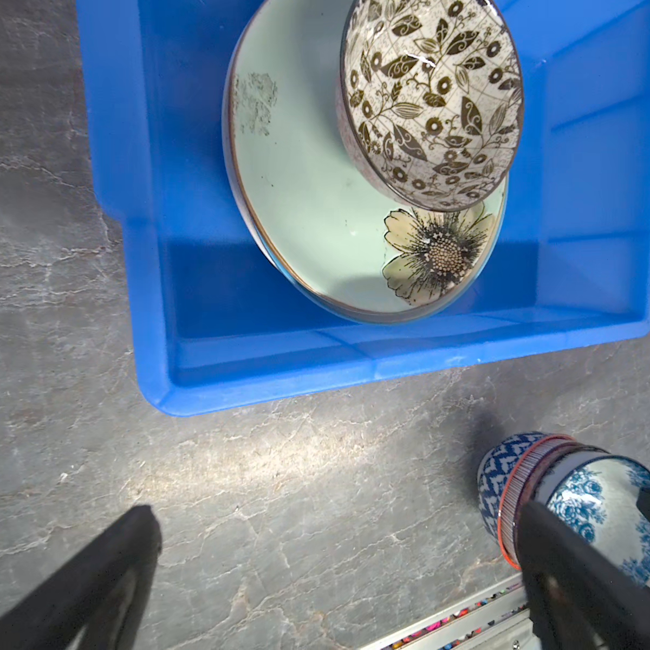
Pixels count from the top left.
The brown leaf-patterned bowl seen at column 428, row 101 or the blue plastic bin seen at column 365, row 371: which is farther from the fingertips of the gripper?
brown leaf-patterned bowl
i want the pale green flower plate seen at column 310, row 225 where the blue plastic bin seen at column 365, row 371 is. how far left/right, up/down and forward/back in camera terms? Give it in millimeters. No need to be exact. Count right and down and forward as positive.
(+30, +79, -39)
